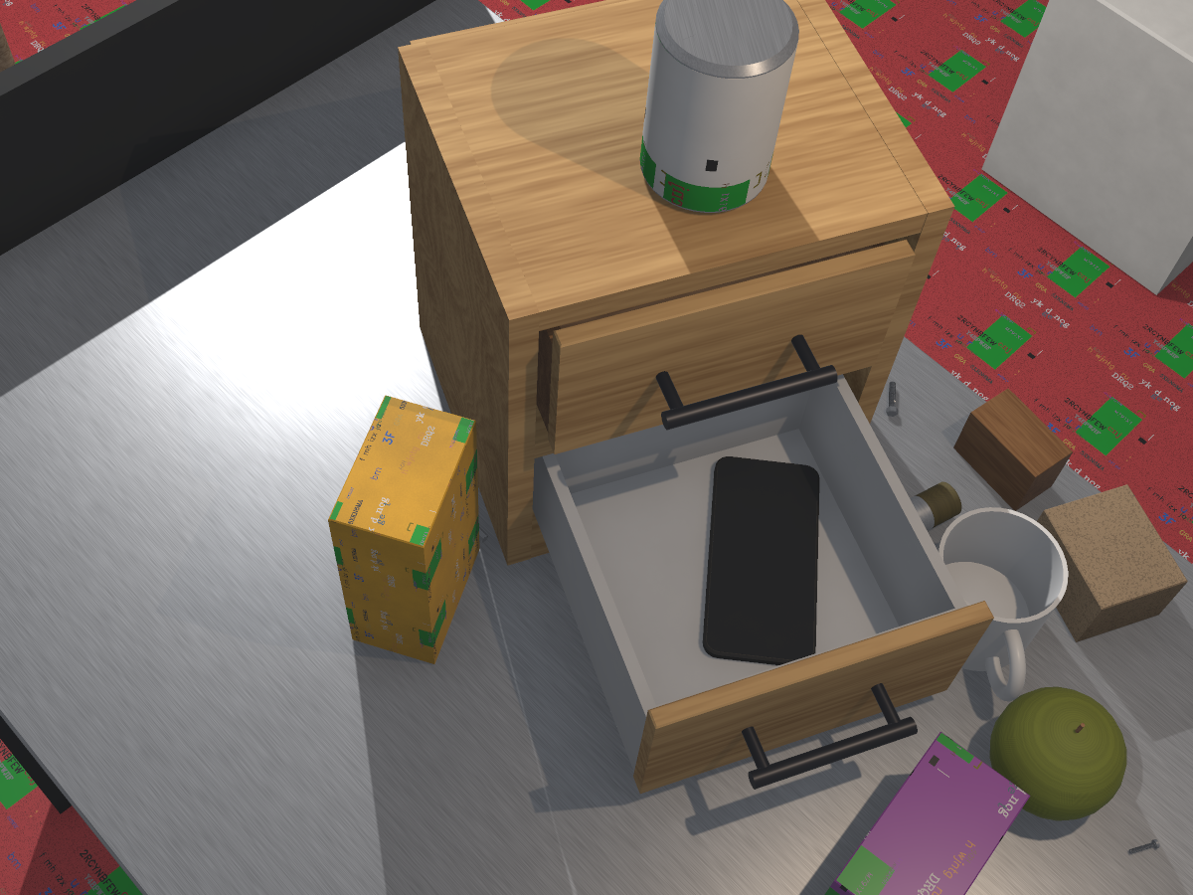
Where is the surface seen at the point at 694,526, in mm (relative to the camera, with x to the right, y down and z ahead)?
(68, 55, 1022)

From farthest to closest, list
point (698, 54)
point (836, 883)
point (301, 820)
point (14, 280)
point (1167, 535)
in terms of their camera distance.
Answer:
1. point (1167, 535)
2. point (14, 280)
3. point (301, 820)
4. point (836, 883)
5. point (698, 54)

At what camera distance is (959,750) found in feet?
2.909

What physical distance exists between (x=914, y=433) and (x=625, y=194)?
0.368m

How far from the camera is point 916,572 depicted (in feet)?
3.084

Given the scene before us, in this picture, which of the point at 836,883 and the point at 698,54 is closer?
the point at 698,54

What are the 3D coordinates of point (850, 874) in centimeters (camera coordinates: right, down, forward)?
(14.5, 24.4, 84.3)

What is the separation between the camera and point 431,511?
33.49 inches

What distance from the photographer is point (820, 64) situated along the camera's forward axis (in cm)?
89.7

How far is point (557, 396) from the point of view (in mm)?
840

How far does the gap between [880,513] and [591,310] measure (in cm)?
27.9

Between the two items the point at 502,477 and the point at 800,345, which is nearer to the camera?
the point at 800,345

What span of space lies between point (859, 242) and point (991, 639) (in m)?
0.289

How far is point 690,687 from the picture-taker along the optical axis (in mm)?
958

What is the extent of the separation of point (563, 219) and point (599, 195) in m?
0.028

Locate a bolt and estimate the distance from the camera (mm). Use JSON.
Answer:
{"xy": [892, 400], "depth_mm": 1104}

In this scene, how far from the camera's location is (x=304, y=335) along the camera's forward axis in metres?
1.114

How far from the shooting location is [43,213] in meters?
1.141
